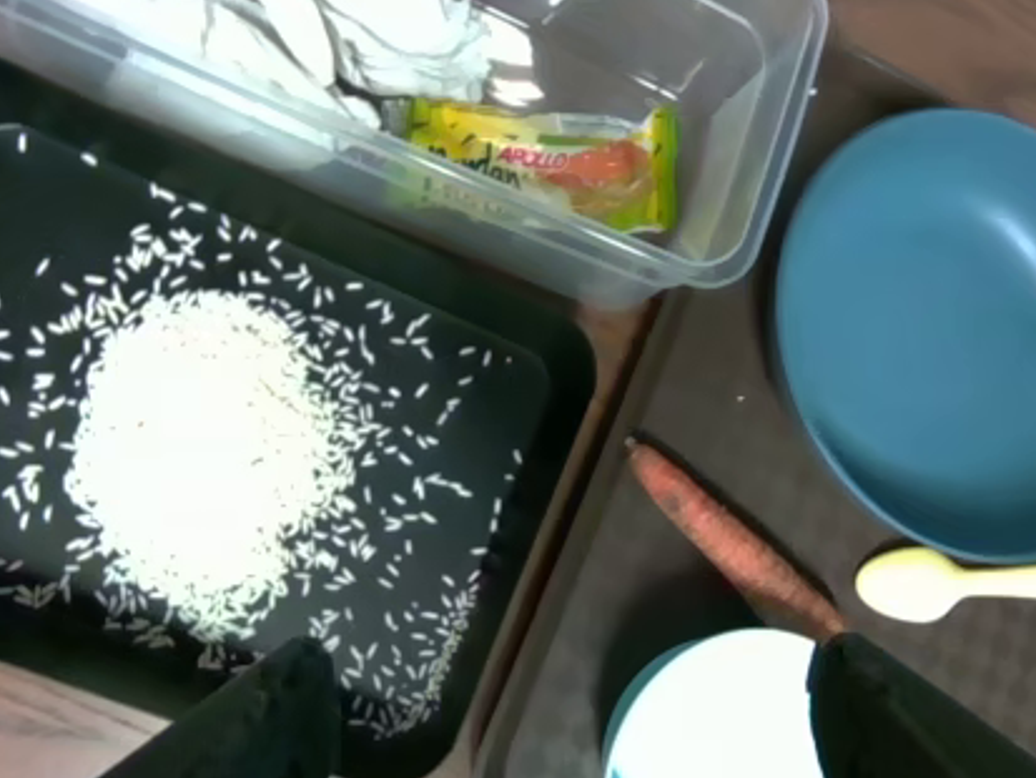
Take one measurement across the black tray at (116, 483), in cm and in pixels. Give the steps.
True size ≈ 20.3 cm
Edges: (43, 672), (242, 165)
Apparent size = √((242 − 43)² + (672 − 165)²) = 545 px
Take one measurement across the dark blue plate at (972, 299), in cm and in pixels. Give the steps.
True size ≈ 20.5 cm
Edges: (931, 543), (1017, 123)
Apparent size = √((1017 − 931)² + (543 − 123)²) = 429 px
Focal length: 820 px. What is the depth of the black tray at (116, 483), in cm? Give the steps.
Depth = focal length × true size / apparent size = 820 × 20.3 / 545 = 30.5 cm
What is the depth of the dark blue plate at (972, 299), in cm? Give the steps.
Depth = focal length × true size / apparent size = 820 × 20.5 / 429 = 39.2 cm
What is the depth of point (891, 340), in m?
0.394
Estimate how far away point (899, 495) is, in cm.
37.4
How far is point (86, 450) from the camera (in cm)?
31.0
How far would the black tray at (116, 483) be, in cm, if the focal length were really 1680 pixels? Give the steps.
Depth = focal length × true size / apparent size = 1680 × 20.3 / 545 = 62.6 cm
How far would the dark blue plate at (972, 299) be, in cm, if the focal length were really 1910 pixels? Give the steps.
Depth = focal length × true size / apparent size = 1910 × 20.5 / 429 = 91.3 cm
